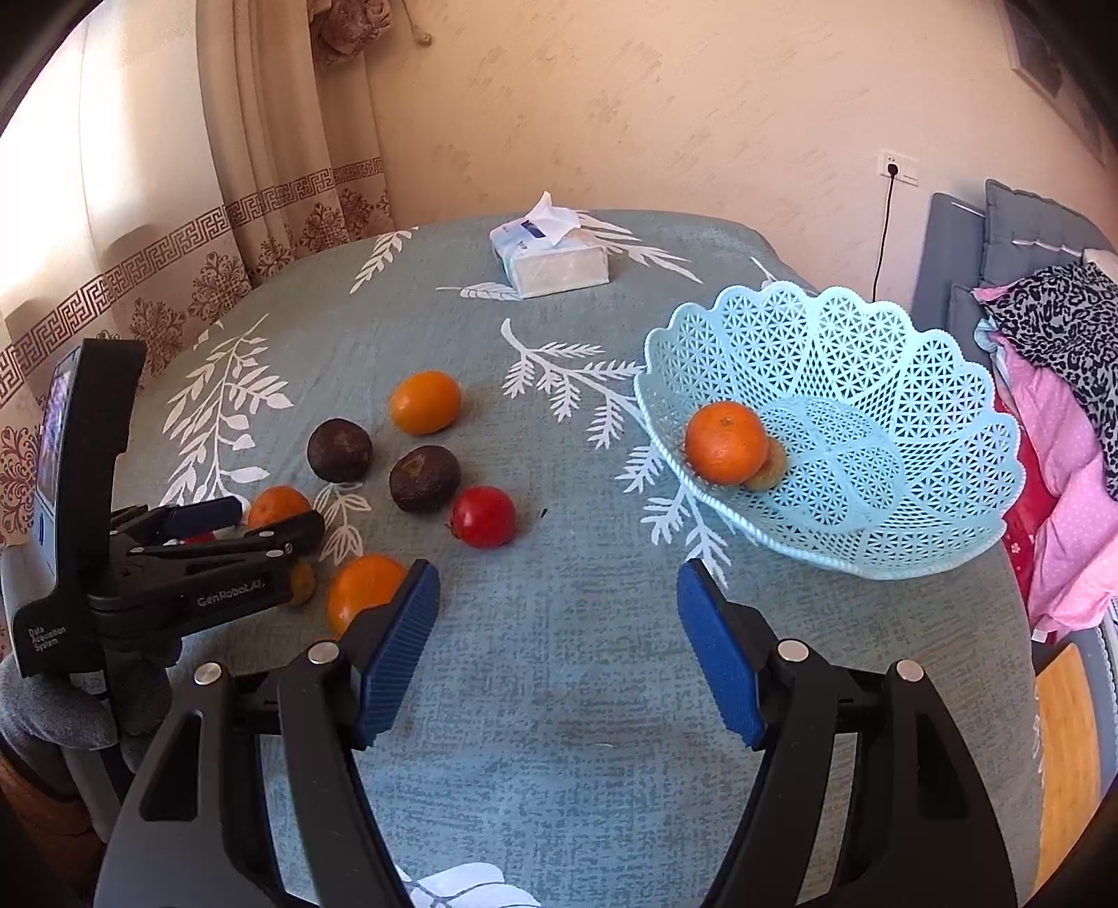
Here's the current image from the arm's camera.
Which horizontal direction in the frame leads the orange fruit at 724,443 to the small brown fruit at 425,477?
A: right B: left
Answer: B: left
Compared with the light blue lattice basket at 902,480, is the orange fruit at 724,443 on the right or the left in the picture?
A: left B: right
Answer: A: left
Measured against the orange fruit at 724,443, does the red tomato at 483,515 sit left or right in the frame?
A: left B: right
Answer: A: left
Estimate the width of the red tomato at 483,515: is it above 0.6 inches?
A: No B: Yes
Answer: B: Yes
